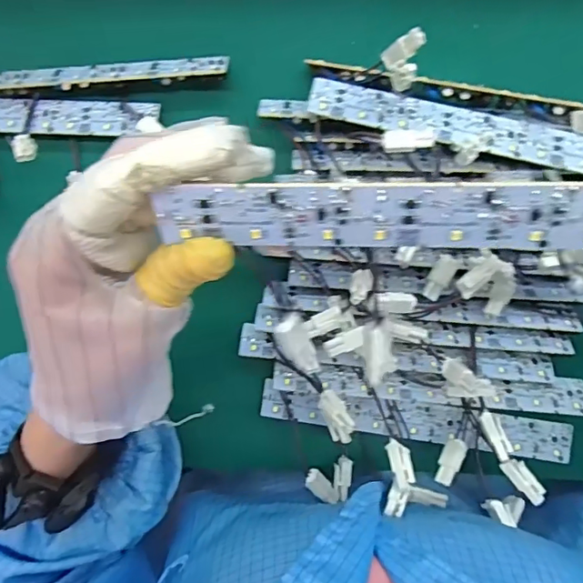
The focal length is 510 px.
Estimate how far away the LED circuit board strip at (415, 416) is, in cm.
32.2
